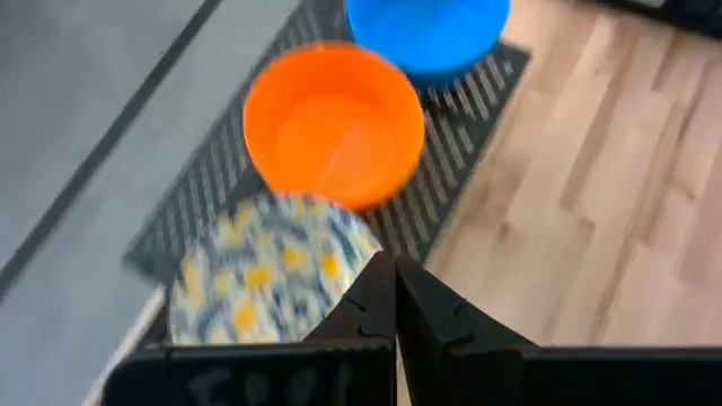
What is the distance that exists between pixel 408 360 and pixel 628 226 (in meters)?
0.412

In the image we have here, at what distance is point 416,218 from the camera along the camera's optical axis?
278 millimetres

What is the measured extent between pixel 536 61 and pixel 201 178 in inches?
16.31

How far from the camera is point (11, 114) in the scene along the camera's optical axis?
1615 mm

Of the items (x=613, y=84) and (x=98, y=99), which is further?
(x=98, y=99)

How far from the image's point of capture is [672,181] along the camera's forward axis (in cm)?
39.8

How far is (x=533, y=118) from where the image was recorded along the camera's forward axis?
1.424 feet

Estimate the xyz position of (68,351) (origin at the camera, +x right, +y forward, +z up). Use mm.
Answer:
(-1057, 1290, -518)

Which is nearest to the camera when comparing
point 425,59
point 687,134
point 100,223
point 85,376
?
point 425,59

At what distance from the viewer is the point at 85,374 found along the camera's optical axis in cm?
125.7

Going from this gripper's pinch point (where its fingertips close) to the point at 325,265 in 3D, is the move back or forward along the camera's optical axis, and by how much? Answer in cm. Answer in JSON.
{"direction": "forward", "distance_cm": 12.0}

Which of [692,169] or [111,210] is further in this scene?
[111,210]

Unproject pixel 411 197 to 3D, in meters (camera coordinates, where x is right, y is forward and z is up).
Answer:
(0.036, 0.283, 0.007)

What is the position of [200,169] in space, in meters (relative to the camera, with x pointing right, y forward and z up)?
(-0.138, 0.306, 0.031)

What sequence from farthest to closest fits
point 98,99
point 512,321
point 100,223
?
point 98,99, point 100,223, point 512,321

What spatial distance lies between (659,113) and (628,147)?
5.8cm

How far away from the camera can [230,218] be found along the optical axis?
0.673 feet

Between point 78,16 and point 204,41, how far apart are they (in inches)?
27.52

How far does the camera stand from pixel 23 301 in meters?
1.364

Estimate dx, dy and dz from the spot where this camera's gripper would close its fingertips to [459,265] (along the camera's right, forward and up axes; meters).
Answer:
(0.094, 0.287, -0.045)

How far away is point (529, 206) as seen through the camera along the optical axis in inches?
15.99

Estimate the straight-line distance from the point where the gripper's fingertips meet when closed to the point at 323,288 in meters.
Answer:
0.130

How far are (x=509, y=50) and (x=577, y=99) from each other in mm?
182

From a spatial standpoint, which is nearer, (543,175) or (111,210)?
(543,175)

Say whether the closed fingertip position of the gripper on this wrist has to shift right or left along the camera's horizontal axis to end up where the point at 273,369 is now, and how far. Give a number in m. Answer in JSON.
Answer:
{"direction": "left", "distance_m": 0.019}

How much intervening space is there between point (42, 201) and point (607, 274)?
192.2 centimetres

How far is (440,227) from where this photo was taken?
0.274m
